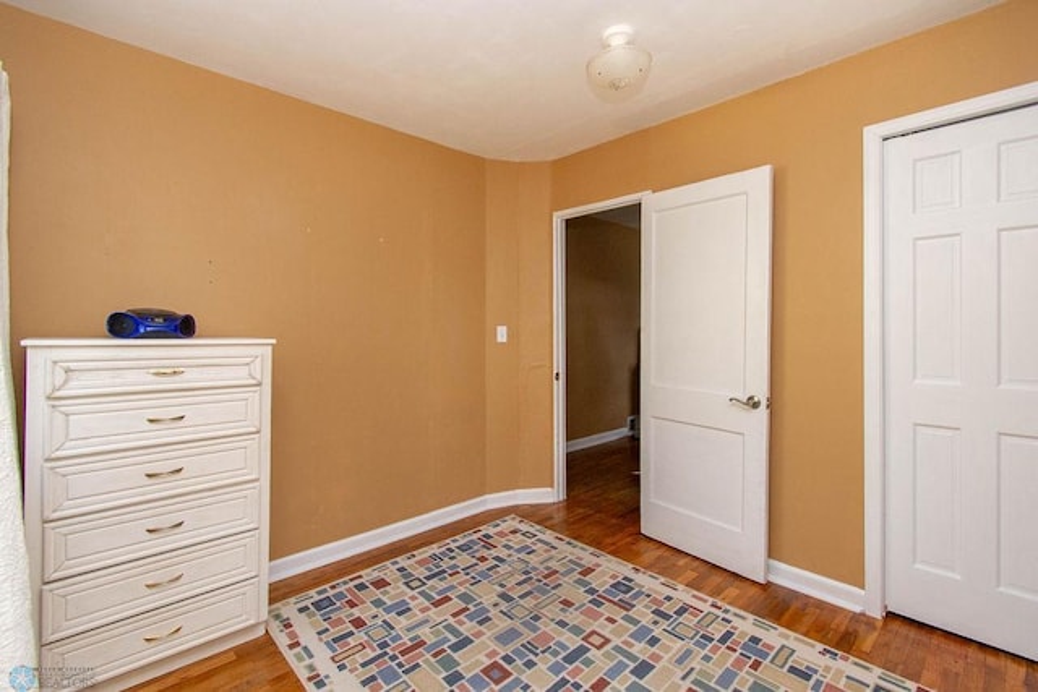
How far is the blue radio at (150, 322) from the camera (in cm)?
180.8
